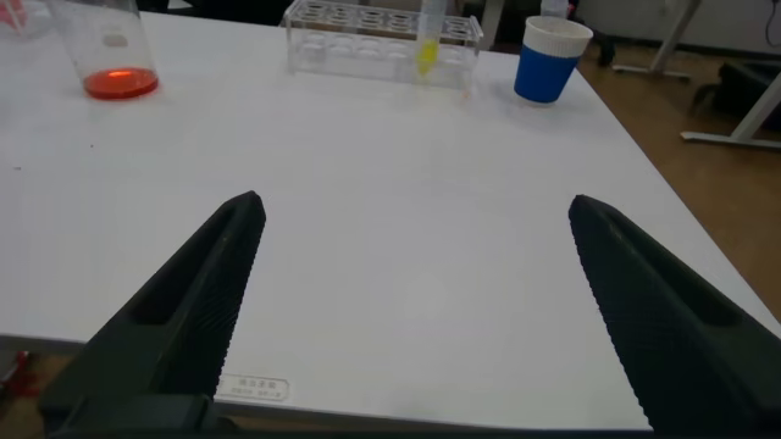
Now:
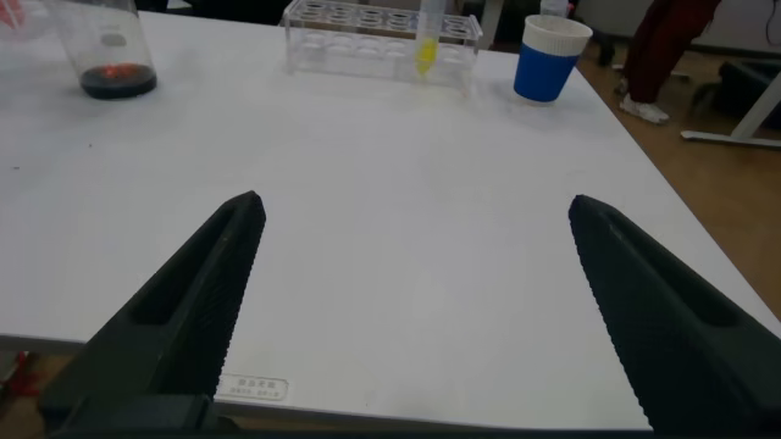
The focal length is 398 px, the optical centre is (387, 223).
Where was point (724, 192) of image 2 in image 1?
[724, 192]
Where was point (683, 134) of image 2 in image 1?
[683, 135]
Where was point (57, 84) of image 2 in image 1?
[59, 85]
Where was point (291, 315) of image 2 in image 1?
[292, 315]
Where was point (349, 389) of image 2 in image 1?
[350, 389]
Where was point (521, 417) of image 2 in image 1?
[522, 418]
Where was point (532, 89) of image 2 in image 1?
[533, 90]
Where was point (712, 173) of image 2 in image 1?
[712, 174]
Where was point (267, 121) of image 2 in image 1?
[268, 122]
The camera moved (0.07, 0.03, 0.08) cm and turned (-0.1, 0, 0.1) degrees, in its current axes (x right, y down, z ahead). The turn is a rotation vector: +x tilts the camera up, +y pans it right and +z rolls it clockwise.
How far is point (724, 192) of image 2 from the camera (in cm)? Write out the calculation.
Same point in image 1: (724, 192)
Lens distortion: small
Corrected for the turn = (724, 192) rotated by (0.1, 0, -0.1) degrees = (724, 191)
Shift in y = 191 - 192 = -1 px, too small to triangulate
Estimated depth ≈ 173.5 cm
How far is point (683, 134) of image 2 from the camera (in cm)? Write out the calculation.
Same point in image 1: (683, 135)
Lens distortion: small
Corrected for the turn = (683, 135) rotated by (0.1, 0, -0.1) degrees = (683, 134)
Shift in x = 683 - 683 = 0 px, too small to triangulate
Estimated depth ≈ 204.7 cm
